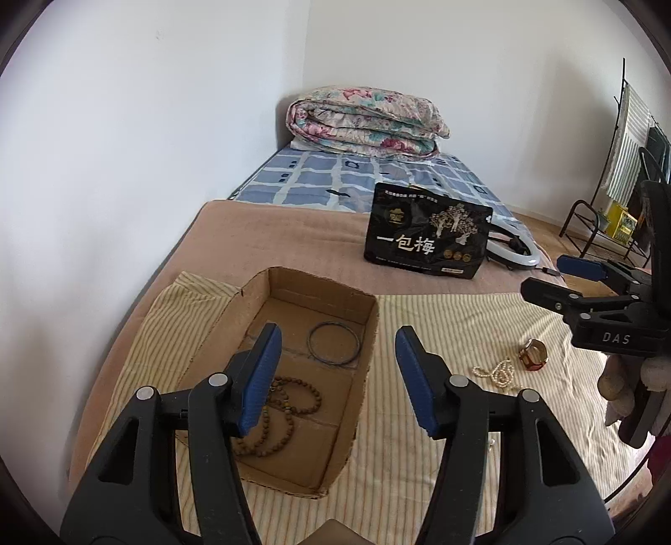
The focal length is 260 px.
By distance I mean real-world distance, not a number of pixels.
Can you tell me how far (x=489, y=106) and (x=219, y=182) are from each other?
166.1 cm

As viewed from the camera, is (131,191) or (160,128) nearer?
(131,191)

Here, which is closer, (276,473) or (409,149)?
(276,473)

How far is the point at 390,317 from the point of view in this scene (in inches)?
15.32

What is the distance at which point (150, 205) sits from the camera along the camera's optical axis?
1.220ft

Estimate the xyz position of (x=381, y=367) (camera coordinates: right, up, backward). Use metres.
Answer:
(0.059, -0.135, -0.321)

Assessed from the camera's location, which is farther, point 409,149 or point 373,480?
point 409,149

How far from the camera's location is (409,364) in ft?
0.289

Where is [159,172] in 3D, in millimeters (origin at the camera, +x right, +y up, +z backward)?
(-330, 173, -377)

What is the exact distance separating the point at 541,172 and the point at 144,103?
2287mm

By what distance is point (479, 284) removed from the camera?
47.4cm

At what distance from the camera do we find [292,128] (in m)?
1.018

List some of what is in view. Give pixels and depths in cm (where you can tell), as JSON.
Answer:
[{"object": "pearl strand", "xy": [499, 372]}, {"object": "brown bead string", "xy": [289, 402]}, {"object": "open cardboard box", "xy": [368, 330]}, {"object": "folded floral quilt", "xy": [365, 121], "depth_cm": 101.5}, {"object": "striped cloth", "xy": [461, 318], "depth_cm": 39.4}, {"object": "metal rack", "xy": [593, 221]}]

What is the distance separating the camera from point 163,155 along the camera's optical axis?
374 mm

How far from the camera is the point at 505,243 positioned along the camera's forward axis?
0.609m

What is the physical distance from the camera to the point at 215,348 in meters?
0.265

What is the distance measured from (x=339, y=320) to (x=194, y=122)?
0.508 meters

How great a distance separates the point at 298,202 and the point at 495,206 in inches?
29.99
